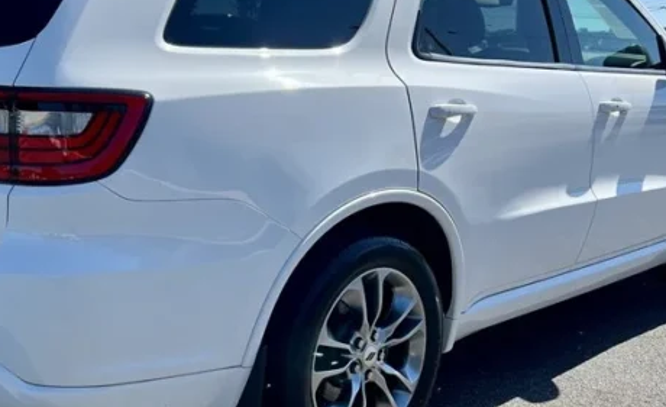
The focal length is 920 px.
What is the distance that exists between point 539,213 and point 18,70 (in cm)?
217

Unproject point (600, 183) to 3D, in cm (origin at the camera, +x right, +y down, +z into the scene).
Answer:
(115, -9, 405)

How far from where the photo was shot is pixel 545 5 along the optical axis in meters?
3.94

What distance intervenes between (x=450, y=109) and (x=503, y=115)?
0.34 meters

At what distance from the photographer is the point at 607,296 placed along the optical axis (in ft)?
17.9

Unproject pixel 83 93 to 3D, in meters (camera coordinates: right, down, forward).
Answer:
(-0.62, -0.27, 2.25)

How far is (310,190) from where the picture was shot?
8.78 ft

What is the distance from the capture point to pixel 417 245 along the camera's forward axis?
3.29 m

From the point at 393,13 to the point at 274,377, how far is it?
4.13 ft

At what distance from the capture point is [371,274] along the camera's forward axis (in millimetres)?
3005

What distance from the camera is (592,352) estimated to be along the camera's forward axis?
4457mm

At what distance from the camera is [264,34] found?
2717mm

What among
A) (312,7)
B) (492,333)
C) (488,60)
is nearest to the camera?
(312,7)

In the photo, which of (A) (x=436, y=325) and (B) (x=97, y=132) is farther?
(A) (x=436, y=325)

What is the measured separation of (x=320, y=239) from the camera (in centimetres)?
284

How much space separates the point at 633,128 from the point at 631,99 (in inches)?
5.1

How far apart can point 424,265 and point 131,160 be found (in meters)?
1.24

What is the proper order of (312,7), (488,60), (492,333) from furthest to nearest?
(492,333) → (488,60) → (312,7)

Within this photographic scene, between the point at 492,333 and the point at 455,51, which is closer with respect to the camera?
the point at 455,51

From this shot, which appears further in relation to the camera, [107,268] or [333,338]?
[333,338]

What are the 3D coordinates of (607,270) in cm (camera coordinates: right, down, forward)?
(126, 31, 430)

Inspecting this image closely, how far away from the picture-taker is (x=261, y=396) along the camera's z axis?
109 inches

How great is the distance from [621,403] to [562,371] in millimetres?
382
